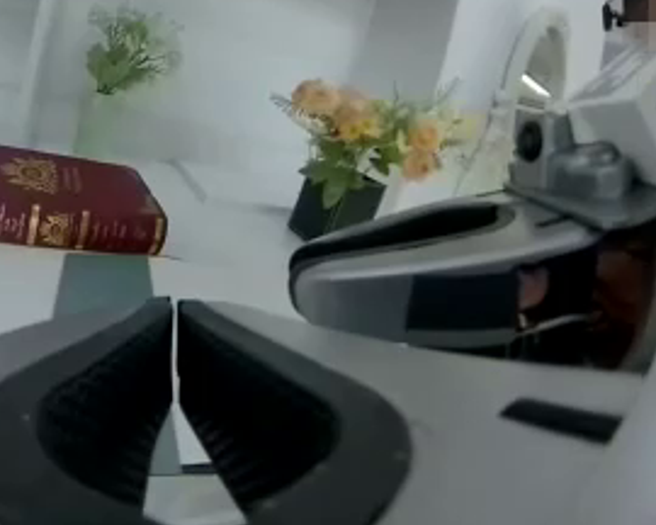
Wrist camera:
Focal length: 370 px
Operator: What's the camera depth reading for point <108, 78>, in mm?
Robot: 427
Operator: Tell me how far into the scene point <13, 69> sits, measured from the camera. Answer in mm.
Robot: 414
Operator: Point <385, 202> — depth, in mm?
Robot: 822
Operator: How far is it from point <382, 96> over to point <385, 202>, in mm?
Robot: 239
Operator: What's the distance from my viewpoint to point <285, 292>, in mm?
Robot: 433
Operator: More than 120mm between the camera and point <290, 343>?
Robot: No
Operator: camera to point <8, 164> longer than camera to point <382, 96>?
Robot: No
